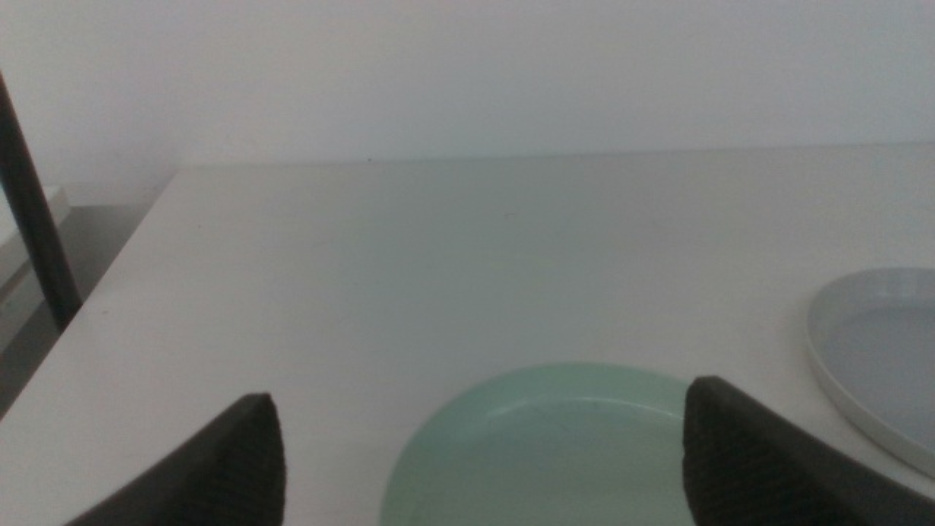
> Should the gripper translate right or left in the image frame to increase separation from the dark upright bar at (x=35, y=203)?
right
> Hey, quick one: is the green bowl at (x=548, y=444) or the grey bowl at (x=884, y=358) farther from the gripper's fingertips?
grey bowl
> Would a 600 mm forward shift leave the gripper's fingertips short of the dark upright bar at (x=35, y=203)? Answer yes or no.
No.
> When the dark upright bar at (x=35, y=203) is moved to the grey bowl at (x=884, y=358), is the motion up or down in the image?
down
